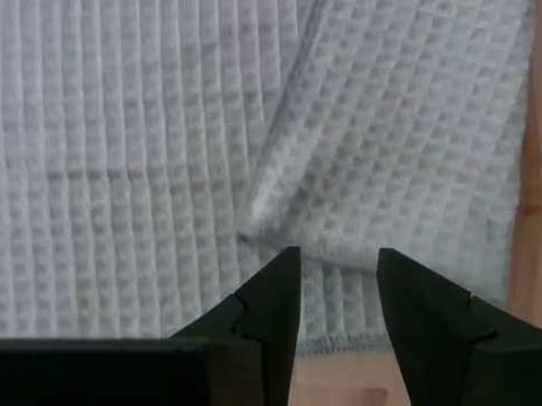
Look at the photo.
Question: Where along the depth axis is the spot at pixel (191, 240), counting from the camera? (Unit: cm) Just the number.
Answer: 14.4

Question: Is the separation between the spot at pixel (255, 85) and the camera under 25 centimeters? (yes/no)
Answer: Yes.

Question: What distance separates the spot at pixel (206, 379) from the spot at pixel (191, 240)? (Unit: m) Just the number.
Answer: 0.110

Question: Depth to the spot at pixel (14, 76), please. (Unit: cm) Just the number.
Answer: 15.4

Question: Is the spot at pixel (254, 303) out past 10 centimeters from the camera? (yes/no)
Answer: No.

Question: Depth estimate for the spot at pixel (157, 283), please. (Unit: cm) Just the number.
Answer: 14.3

